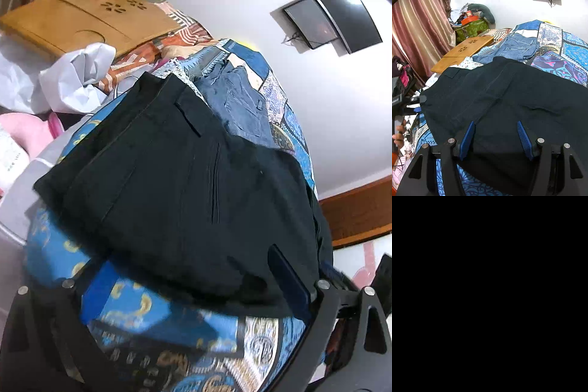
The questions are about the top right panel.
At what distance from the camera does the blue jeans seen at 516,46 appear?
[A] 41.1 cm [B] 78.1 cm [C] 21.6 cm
A
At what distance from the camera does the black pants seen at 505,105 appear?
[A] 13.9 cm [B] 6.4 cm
A
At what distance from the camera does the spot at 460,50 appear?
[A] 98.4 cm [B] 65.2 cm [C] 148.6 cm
B
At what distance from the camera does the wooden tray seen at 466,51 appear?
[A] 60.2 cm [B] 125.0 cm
A
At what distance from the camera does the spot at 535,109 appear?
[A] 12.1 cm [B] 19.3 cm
A
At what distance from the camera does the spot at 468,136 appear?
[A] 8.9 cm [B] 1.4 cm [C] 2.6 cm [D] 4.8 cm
A
